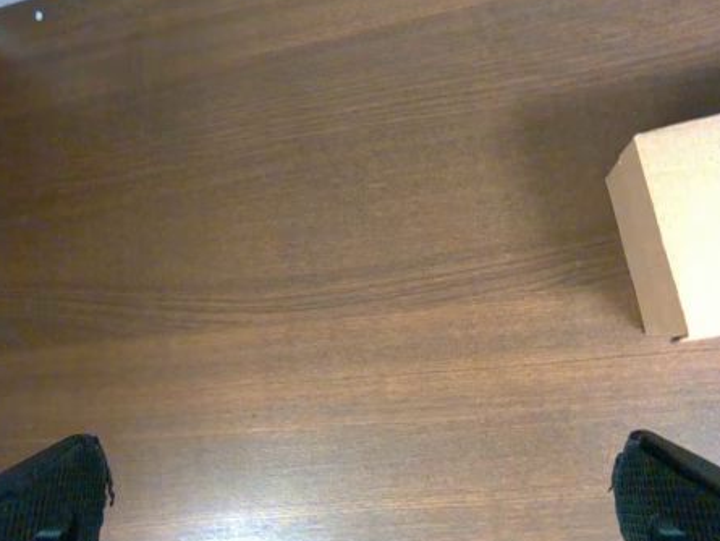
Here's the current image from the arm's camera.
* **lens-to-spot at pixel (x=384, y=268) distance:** 478 mm
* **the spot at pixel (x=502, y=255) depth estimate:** 453 mm
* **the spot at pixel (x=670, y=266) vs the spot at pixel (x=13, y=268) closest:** The spot at pixel (x=670, y=266)
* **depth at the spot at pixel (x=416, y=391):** 456 mm
